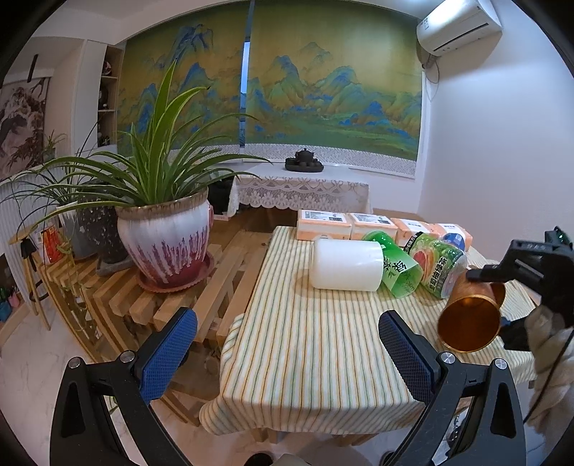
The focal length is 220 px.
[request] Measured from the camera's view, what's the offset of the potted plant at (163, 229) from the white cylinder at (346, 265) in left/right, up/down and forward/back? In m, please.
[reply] left 0.244 m, up 0.048 m and back 0.024 m
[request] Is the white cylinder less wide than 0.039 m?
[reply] nope
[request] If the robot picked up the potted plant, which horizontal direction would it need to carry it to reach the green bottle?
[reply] right
